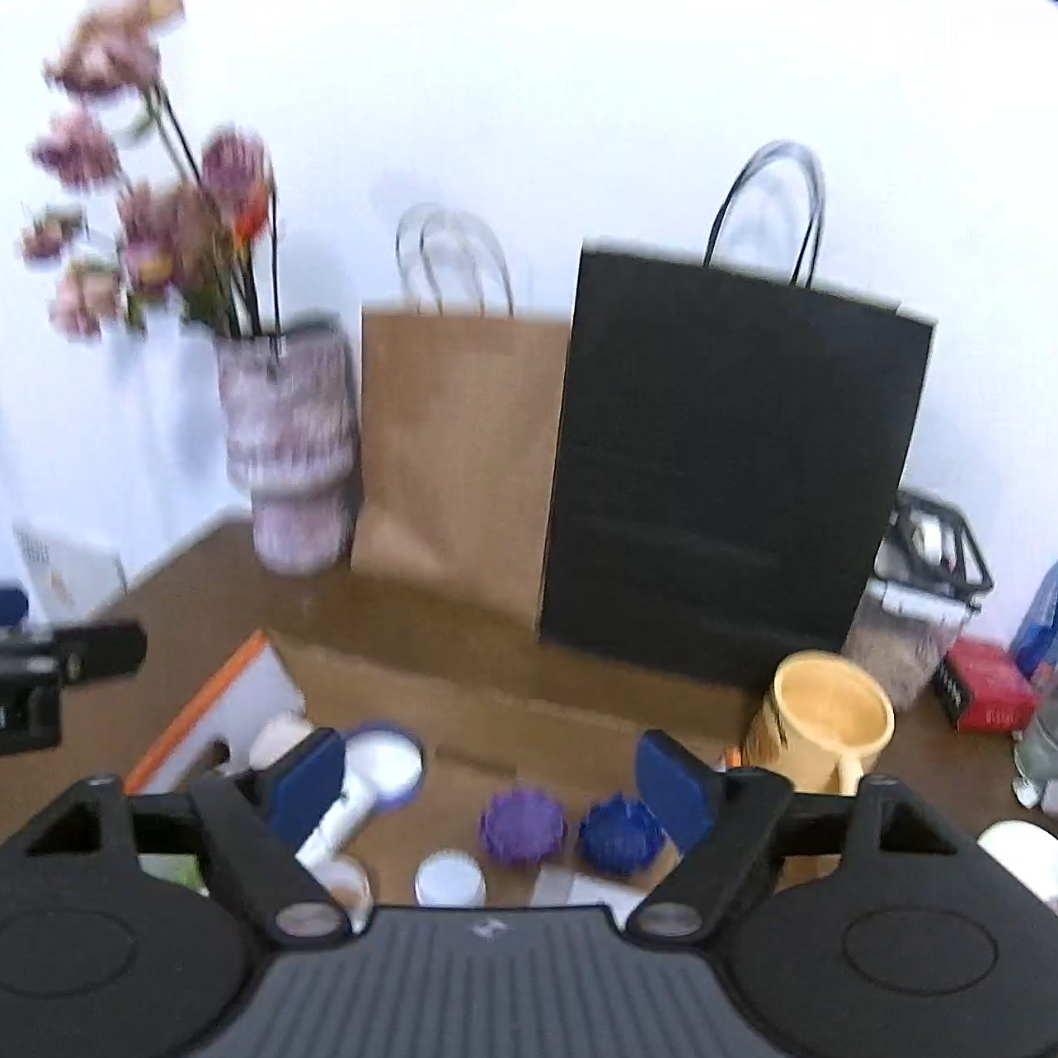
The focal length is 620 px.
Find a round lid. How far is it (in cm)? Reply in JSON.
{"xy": [382, 764], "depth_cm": 40.9}
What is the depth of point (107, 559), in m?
0.95
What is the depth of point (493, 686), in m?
0.49
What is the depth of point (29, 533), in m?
1.03
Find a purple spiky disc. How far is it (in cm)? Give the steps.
Position in the image: (522, 825)
Edges: (478, 824), (567, 829)
Size in the image = sqrt((567 - 478)^2 + (829 - 824)^2) = 89 px
Physical size: about 5.4 cm
Depth = focal length * physical size / size in the image = 620 * 5.4 / 89 = 37.6 cm
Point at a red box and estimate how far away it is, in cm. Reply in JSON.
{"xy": [986, 685], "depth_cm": 42.6}
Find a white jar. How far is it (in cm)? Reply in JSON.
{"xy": [450, 879], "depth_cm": 32.9}
